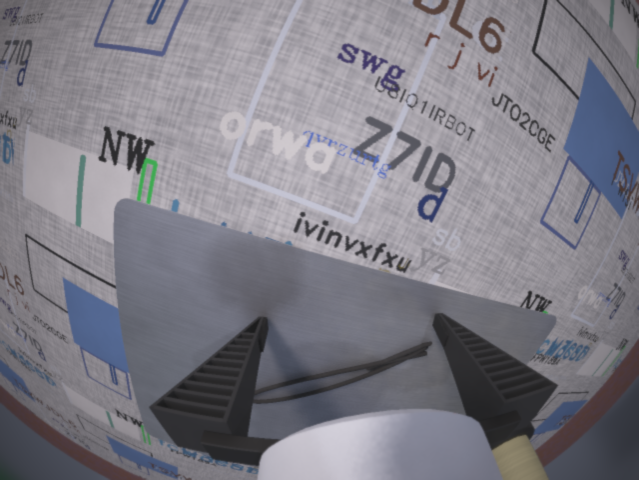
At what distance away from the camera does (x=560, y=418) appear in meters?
0.251

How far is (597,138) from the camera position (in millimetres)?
112

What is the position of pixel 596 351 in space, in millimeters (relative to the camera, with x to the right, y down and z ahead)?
(320, 129, 193)

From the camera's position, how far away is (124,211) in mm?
127

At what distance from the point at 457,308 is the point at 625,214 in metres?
0.180

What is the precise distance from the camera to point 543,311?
0.160 m

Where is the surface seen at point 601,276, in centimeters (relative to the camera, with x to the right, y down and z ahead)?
(24.0, 3.1, 15.3)

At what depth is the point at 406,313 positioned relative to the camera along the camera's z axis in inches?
6.02

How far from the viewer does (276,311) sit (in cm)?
15.0

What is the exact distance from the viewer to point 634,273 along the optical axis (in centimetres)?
15.5

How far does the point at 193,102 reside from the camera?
109mm

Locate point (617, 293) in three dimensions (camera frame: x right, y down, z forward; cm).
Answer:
(29.5, 5.3, 16.2)

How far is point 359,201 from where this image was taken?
129mm
